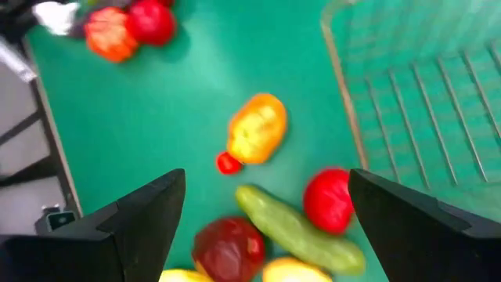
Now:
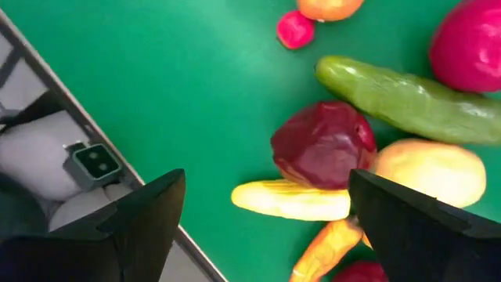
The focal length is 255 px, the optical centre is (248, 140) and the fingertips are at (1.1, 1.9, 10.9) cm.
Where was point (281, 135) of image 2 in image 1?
[200, 235]
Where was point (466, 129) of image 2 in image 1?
[320, 256]
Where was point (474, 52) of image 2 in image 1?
[322, 207]
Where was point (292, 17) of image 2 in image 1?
[225, 155]
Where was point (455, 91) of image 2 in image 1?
[317, 227]
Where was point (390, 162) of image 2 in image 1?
[270, 273]
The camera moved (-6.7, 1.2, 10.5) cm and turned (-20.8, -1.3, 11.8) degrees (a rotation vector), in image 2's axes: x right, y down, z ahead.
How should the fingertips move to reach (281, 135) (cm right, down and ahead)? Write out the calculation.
In image 1: (200, 235)
Lens distortion: small
With the camera's turn undone = (200, 235) rotated by (20.8, 1.3, -11.8) degrees = (219, 145)
Parallax in x = 219 - 281 = -62 px
Pixels from centre = 219 - 248 = -29 px
Depth = (focal length * move right - pixels from centre * move ahead) / parallax = (255 * (-6.7) - (-29) * 10.5) / (-62) = (-1708.5 - (-304.5)) / (-62) = -1404 / (-62) = 22.6 cm
Right of the camera = (x - centre x) * depth / focal length = (281 - 248) * 22.6 / 255 = 2.9 cm
Down from the camera = (y - centre y) * depth / focal length = (135 - 140) * 22.6 / 255 = -0.4 cm
From the fingertips = (right, down, depth) - fingertips = (2.9, -0.4, 22.6) - (1.1, 1.9, 10.9) = (1.8, -2.3, 11.7) cm
Would closing now pinch that exact spot? no
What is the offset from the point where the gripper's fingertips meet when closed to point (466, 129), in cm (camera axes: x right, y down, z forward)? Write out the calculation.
In image 1: (320, 256)
Lens distortion: small
With the camera's turn undone = (320, 256) rotated by (20.8, 1.3, -11.8) degrees = (332, 141)
Parallax in x = 332 - 466 = -134 px
Pixels from centre = 332 - 248 = 84 px
Depth = (focal length * move right - pixels from centre * move ahead) / parallax = (255 * (-6.7) - 84 * 10.5) / (-134) = (-1708.5 - 882) / (-134) = -2590.5 / (-134) = 19.3 cm
Right of the camera ≈ 16.7 cm
Down from the camera ≈ -0.8 cm
From the fingertips = (right, down, depth) - fingertips = (16.7, -0.8, 19.3) - (1.1, 1.9, 10.9) = (15.6, -2.7, 8.4) cm
Would closing now pinch that exact spot? no
